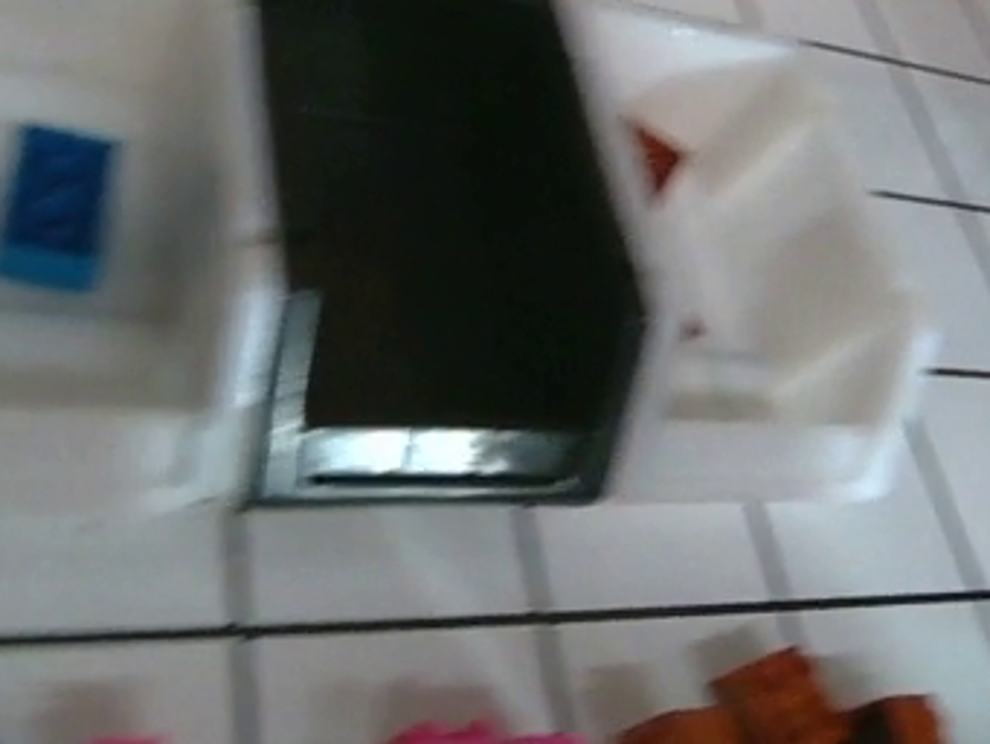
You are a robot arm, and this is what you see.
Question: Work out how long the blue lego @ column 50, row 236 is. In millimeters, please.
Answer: 51 millimeters

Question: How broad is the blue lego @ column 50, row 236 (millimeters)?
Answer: 29 millimeters

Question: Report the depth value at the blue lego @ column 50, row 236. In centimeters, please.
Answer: 34.6 centimeters

